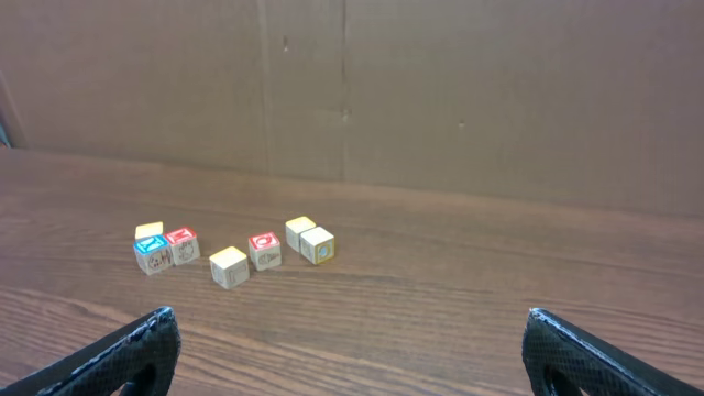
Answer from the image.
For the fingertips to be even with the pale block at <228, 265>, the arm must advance 240 millimetres.
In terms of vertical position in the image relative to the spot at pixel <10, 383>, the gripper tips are further up.
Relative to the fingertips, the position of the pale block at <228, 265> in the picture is higher.
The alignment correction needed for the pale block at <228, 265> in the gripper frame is 129 millimetres left and 152 millimetres down.
